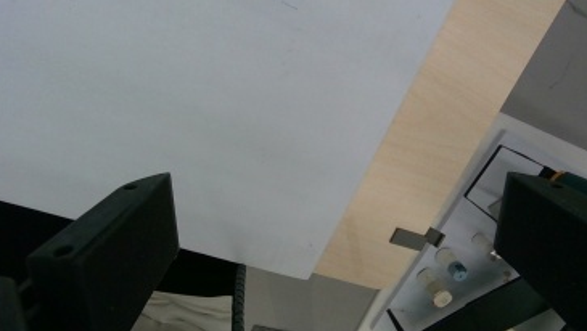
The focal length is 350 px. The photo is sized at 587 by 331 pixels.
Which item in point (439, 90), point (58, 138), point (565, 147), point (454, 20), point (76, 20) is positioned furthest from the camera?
point (565, 147)

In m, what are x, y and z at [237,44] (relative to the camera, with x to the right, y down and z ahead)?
(-0.054, -0.118, 0.340)

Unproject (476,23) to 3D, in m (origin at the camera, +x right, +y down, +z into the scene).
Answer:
(0.206, -0.160, 0.384)

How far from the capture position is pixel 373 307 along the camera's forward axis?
5.404 feet

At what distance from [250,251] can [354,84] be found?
232 millimetres

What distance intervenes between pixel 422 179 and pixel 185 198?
294 millimetres

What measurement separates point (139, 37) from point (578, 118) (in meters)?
1.680

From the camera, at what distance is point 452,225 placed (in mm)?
1457

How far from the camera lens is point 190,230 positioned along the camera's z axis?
0.407m

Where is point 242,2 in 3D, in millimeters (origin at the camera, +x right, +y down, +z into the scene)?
(-48, -153, 327)

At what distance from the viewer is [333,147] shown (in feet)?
1.288

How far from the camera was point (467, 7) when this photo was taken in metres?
0.376

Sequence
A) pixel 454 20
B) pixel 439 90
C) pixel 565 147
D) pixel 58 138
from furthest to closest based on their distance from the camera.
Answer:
pixel 565 147, pixel 439 90, pixel 454 20, pixel 58 138

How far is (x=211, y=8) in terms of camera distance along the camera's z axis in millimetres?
326

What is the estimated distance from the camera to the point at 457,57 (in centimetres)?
39.6

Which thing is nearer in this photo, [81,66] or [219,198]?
[81,66]

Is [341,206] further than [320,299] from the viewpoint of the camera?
No

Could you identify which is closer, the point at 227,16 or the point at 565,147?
the point at 227,16

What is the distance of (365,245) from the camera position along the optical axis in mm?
480

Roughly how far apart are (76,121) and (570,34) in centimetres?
159.4

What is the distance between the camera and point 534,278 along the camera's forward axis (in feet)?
0.280

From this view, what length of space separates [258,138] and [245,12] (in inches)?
4.97

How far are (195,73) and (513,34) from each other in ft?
1.178
